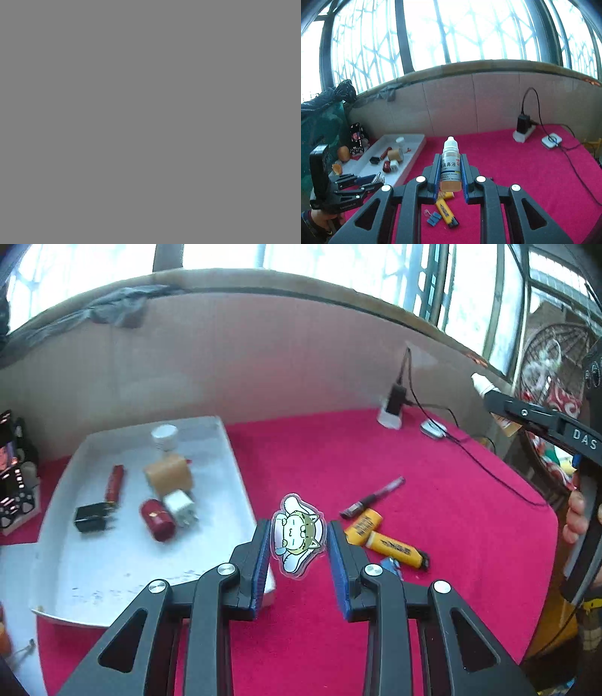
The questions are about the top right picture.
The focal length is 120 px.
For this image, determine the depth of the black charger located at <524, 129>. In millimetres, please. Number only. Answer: 360
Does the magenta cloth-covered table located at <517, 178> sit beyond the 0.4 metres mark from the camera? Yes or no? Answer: no
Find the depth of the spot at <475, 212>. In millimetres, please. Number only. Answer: 201
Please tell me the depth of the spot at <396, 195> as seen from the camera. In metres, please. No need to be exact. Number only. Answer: 0.06
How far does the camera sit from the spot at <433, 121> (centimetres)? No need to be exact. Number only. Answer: 50
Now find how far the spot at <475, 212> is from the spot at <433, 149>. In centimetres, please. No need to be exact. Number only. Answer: 30
